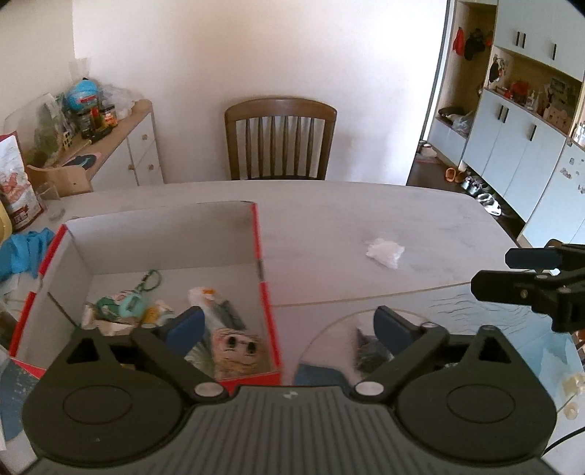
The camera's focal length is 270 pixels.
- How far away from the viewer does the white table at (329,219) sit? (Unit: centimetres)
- Around 48.3 centimetres.
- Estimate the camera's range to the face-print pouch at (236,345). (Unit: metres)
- Around 0.231 metres.
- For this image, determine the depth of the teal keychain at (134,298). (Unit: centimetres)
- Around 27.3 centimetres.
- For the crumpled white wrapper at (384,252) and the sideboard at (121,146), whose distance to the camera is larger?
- The sideboard.
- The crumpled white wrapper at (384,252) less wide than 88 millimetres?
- Yep.
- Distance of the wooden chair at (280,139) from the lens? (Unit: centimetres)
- Around 110.6 centimetres.
